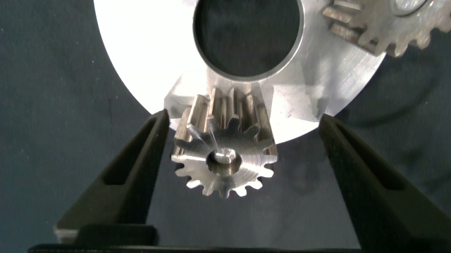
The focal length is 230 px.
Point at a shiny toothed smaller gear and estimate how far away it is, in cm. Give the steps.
Location: (224, 147)
Opposite edges: (171, 158), (270, 131)
Span in pixels = sqrt((270 - 171)^2 + (158 - 131)^2) = 103 px
Physical span ≈ 4.9 cm
Depth = focal length * physical span / span in pixels = 230 * 4.9 / 103 = 10.9 cm
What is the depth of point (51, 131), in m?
0.144
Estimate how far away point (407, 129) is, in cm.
14.5
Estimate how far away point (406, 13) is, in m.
0.080
